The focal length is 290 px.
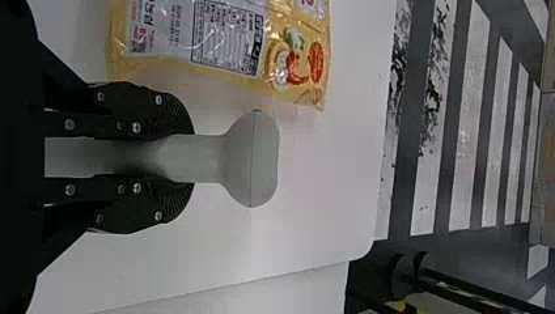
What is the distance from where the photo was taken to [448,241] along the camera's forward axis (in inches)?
103.29

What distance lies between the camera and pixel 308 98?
33.4 cm

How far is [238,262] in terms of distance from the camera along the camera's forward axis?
1.095ft

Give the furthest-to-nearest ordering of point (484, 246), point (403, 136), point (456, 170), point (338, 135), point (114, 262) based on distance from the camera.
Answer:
point (484, 246) > point (456, 170) > point (403, 136) > point (338, 135) > point (114, 262)

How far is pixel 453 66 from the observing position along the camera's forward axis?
251.0 centimetres

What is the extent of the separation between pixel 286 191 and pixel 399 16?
2.000 m

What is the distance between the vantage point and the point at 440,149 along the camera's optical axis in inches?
95.18

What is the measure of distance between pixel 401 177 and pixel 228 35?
6.600 ft

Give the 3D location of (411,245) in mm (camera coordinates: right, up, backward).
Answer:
(998, -690, -2178)

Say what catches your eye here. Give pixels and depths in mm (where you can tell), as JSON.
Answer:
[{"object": "bag", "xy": [221, 38], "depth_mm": 250}, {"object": "scanner", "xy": [251, 158]}]

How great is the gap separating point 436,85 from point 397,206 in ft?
3.515

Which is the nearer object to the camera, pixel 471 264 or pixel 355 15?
pixel 355 15

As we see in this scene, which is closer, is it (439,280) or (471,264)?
(439,280)

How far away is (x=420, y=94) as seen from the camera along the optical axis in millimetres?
2146

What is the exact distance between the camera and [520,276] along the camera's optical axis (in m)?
4.547

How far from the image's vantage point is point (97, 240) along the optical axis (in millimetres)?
244

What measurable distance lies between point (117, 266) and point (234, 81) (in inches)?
7.92

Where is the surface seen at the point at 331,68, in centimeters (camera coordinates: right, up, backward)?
(7.3, 12.9, -41.9)
